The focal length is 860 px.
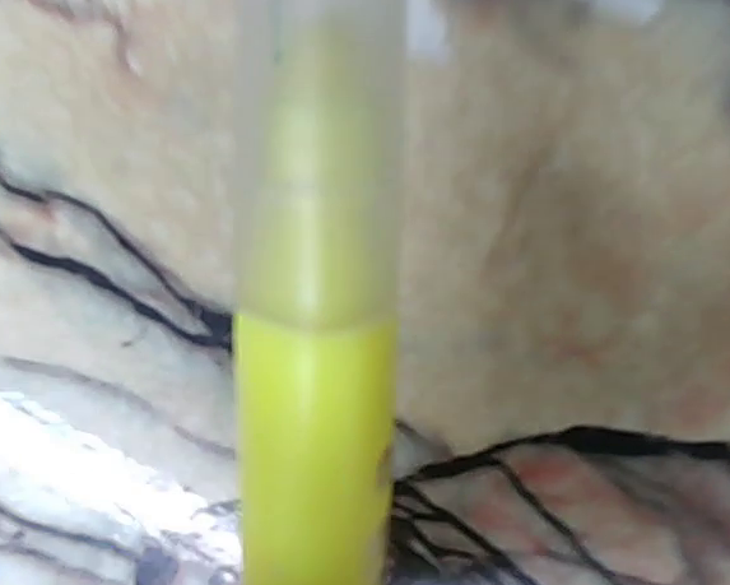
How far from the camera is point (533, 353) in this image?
0.431 feet

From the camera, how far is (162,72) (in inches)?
5.13

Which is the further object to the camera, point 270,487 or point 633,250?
point 633,250

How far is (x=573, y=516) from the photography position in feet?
0.439

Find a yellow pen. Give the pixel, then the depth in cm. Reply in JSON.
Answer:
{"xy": [312, 491], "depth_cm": 7.6}

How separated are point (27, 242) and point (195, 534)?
0.185 ft

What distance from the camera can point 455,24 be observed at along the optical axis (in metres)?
0.127

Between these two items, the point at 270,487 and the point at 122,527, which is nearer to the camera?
the point at 270,487

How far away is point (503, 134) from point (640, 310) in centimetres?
3.5

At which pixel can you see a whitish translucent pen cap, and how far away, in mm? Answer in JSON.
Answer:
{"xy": [322, 21], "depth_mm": 66}

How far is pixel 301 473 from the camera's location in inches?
2.97

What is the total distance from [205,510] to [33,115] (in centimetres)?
7.1

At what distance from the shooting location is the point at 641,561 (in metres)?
0.134

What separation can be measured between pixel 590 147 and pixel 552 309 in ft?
0.083

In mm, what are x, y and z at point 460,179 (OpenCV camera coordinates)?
(14, -17, 129)

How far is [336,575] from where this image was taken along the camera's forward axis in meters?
0.079

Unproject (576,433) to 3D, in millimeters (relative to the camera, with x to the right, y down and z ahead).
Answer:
(34, 23, 132)

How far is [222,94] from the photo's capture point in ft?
0.427
